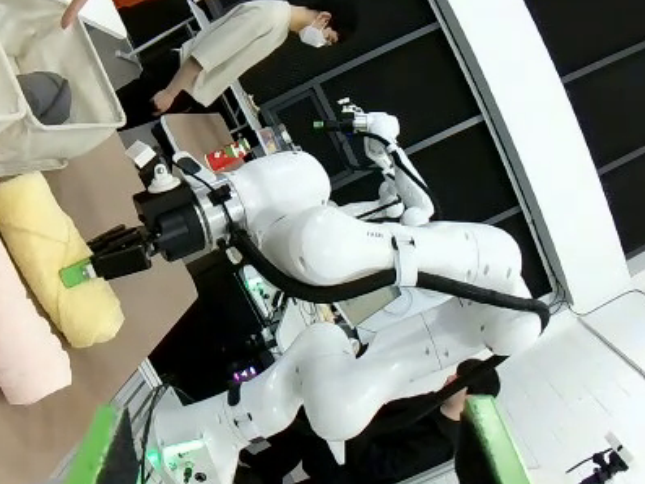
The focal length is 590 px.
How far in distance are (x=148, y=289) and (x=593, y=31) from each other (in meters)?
3.997

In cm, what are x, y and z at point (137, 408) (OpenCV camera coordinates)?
(-33.9, 30.7, 101.3)

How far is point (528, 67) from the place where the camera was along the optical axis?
3.907 metres

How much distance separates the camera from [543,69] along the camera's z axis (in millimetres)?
3898

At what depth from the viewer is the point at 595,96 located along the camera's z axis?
3893 millimetres

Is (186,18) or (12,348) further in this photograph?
(186,18)

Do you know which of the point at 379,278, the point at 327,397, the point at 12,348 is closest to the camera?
the point at 12,348

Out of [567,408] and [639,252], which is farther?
[639,252]

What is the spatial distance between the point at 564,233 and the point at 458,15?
1744 millimetres

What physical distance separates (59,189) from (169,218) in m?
0.257

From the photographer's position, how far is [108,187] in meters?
0.962

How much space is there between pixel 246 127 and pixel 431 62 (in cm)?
145.7

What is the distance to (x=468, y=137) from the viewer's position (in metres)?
4.268

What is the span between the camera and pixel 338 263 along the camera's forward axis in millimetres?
649

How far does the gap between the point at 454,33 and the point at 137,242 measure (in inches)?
153.20

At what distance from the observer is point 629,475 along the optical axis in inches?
98.09

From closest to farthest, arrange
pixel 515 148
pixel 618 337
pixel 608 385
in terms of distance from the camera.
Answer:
pixel 608 385, pixel 618 337, pixel 515 148

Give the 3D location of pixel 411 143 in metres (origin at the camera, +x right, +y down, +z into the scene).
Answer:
(0.672, -0.734, 4.324)

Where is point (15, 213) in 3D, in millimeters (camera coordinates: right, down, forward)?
(-344, -33, 598)

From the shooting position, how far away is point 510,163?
419.5 cm

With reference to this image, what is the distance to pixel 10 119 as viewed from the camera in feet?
1.586

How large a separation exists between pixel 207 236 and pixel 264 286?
144.7 centimetres
